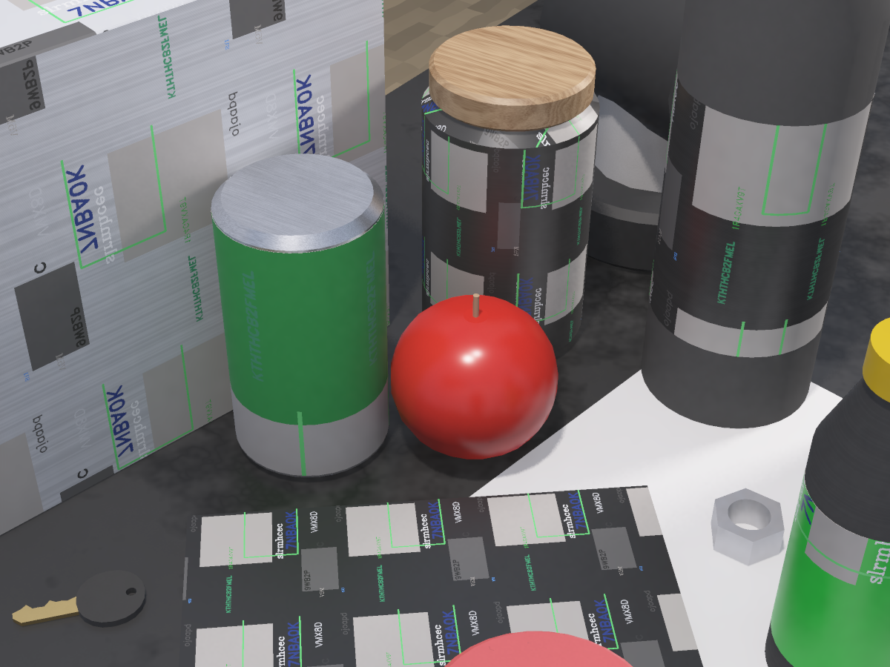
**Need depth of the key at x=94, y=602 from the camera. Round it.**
Somewhere near 53 cm.

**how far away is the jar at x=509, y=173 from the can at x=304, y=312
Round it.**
~11 cm

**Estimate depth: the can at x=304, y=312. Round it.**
Approximately 53 cm.

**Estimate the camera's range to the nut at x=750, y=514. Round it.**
56 cm.

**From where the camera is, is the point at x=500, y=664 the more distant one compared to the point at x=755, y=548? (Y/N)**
N

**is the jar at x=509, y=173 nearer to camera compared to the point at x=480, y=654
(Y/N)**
N

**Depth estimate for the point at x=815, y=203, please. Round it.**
Its depth is about 54 cm.

